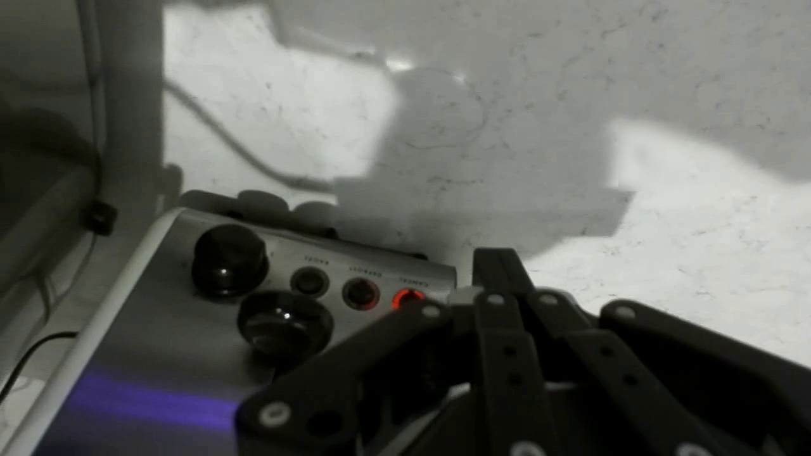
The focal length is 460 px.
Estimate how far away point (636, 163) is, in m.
0.19
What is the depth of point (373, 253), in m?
0.22
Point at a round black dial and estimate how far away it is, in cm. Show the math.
Location: (229, 256)
Edges: (230, 224), (230, 298)
Span in the image = 298 - 224 = 74 px
Actual span: about 3.0 cm
Distance from the camera = focal length * actual span / span in the image = 460 * 3.0 / 74 = 18.6 cm
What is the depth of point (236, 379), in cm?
16.8
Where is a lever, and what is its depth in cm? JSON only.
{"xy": [285, 327], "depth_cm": 15.5}
